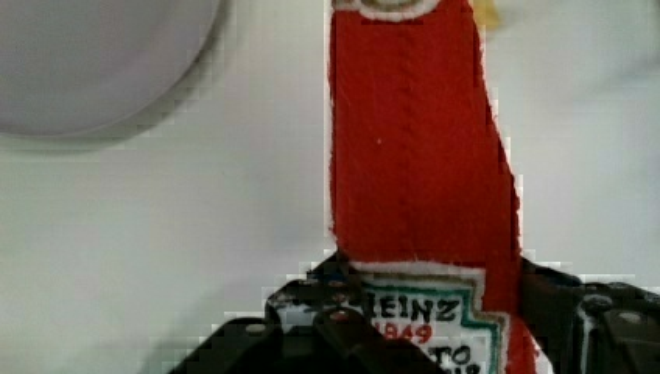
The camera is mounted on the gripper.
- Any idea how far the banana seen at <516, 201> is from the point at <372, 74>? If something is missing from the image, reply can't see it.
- can't see it
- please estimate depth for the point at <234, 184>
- 316 millimeters
